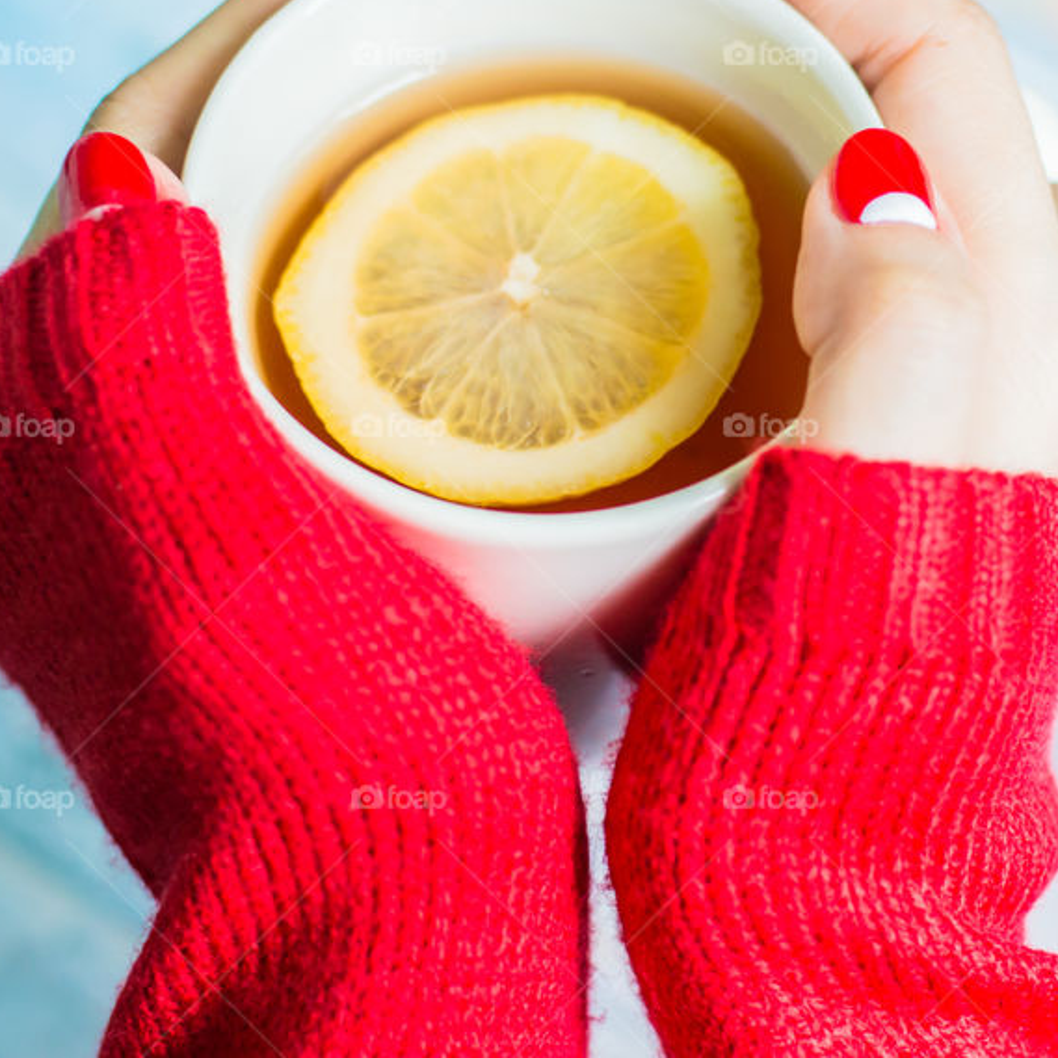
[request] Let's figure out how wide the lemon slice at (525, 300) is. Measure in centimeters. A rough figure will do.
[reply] 7 centimeters
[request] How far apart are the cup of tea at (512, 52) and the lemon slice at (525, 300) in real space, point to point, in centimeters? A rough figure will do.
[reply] 4 centimeters
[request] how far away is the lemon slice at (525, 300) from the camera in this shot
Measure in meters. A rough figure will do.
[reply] 0.31 meters
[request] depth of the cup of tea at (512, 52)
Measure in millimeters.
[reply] 321 millimeters
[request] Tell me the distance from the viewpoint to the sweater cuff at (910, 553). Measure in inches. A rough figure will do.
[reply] 11 inches
